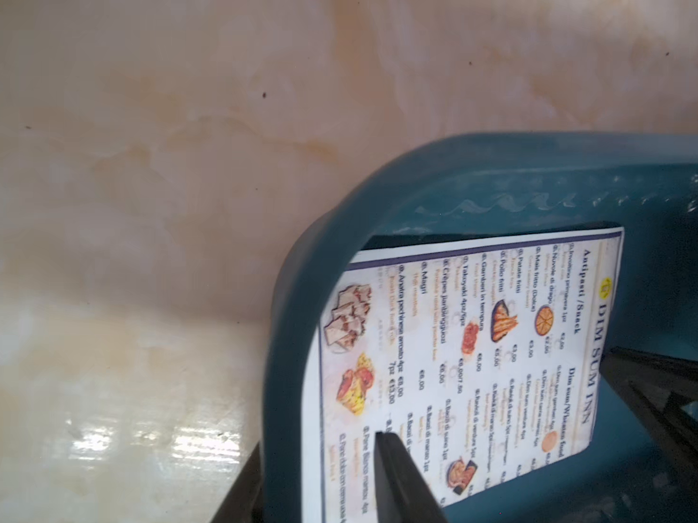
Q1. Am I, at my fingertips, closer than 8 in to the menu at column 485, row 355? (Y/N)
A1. Y

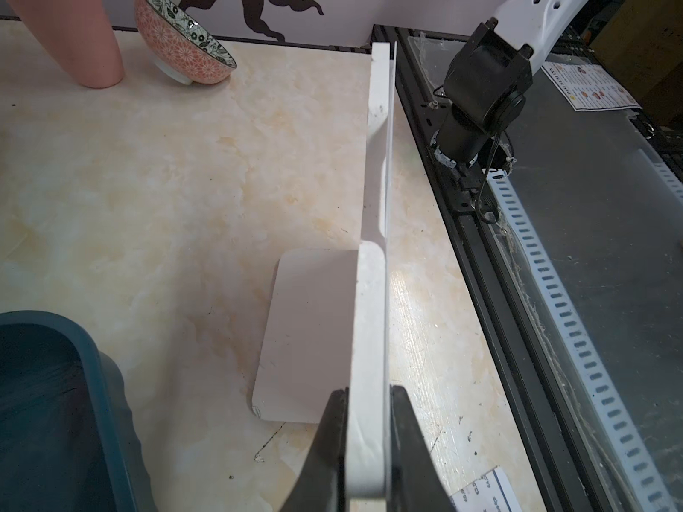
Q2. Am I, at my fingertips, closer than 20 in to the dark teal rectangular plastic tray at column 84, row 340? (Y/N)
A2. Y

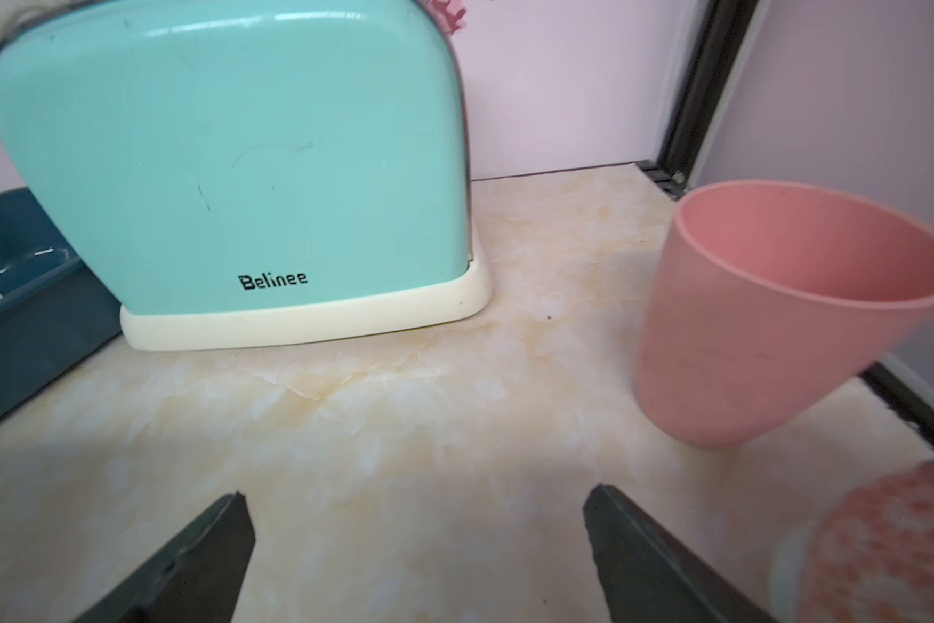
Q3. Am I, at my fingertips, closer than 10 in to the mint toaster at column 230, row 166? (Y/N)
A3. Y

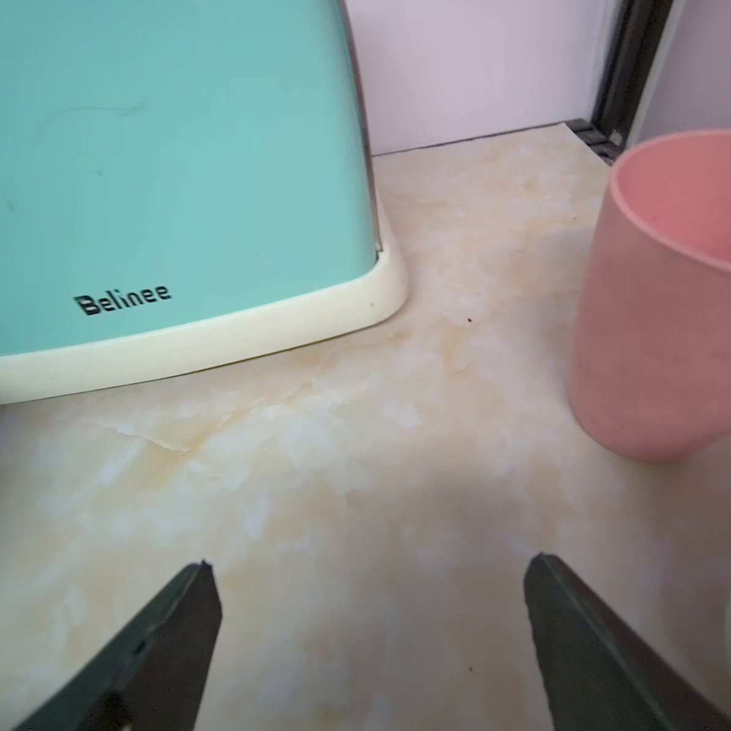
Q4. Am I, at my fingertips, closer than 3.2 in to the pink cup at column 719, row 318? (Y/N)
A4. N

